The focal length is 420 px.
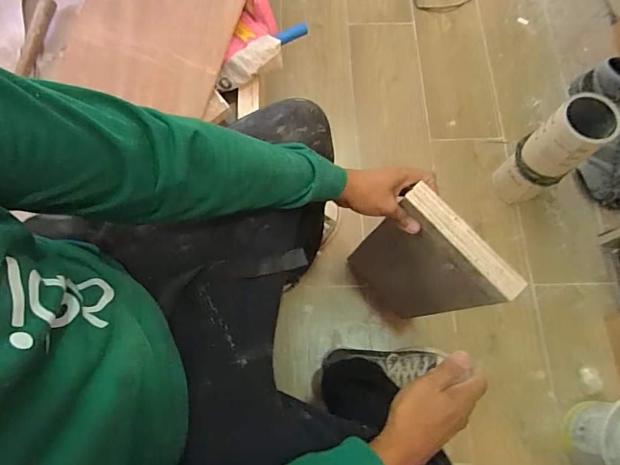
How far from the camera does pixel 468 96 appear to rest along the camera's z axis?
1.25 metres

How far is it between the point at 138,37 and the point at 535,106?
1078mm

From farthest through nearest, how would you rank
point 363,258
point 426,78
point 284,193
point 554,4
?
point 554,4 > point 426,78 > point 363,258 > point 284,193

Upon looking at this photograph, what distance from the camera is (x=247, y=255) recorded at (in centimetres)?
52.8

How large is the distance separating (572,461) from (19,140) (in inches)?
44.91

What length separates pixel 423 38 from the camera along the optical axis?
1.29 meters

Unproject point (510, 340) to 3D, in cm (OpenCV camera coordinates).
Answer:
(47.9, 26.0, 102.6)

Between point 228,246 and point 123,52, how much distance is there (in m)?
0.42

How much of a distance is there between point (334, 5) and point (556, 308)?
3.463ft

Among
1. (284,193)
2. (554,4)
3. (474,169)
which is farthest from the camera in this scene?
(554,4)

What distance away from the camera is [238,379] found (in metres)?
0.47

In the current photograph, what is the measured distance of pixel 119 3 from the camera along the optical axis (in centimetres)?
67.4

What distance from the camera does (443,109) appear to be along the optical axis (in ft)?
3.99

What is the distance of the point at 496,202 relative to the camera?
1113 millimetres

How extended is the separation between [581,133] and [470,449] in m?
0.71

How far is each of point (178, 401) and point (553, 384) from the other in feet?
3.02

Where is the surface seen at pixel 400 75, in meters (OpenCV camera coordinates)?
(0.261, -0.457, 1.233)

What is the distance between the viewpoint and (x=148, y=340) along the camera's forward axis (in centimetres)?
39.8

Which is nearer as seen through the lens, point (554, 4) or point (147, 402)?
point (147, 402)

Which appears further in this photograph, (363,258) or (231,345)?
(363,258)

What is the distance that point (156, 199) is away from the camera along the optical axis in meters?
0.40

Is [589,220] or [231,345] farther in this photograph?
[589,220]

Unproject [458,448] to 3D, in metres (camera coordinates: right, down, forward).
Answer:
(0.326, 0.480, 0.940)
